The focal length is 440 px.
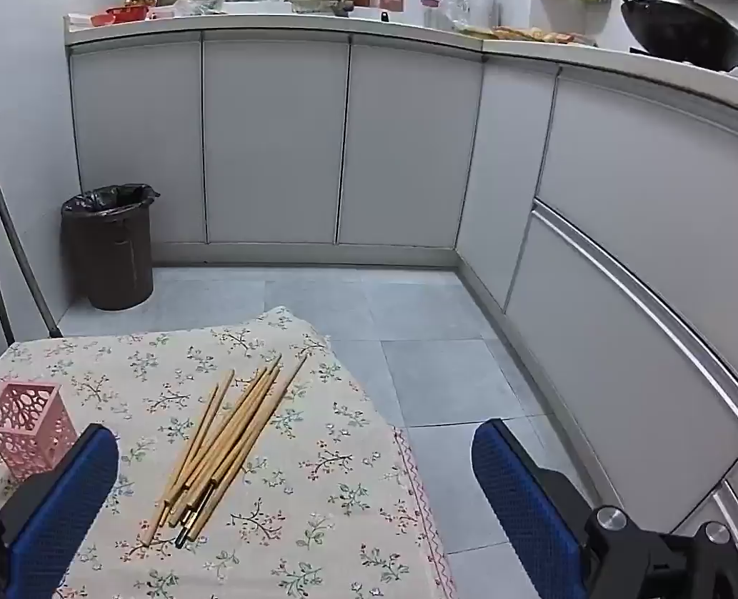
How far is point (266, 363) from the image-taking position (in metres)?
0.584

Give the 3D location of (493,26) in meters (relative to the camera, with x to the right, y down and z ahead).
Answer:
(0.535, -1.062, 1.451)

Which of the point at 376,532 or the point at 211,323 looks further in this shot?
the point at 211,323

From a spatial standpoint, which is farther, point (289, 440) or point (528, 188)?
point (528, 188)

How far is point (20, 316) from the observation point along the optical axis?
784mm

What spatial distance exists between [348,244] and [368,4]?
3.320ft

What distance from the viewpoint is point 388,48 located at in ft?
3.578

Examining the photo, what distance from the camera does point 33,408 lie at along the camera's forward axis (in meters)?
0.369

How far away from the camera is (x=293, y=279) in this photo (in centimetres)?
134.0

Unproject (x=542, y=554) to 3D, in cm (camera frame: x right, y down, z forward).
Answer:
(3.9, 5.3, 7.7)

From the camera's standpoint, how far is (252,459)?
45.1 cm

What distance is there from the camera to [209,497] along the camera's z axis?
40.0 cm

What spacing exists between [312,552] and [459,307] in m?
1.033

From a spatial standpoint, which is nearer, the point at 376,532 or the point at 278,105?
the point at 376,532

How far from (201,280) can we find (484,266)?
0.849m

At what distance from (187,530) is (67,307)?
989 millimetres

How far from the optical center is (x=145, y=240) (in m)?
1.079

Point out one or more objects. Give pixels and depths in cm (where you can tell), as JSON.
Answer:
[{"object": "floor", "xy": [447, 377], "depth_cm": 103.7}, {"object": "pink perforated holder", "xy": [27, 425]}, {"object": "floral tablecloth", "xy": [276, 584], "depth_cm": 33.3}, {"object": "black bin", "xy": [109, 245], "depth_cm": 97.7}]
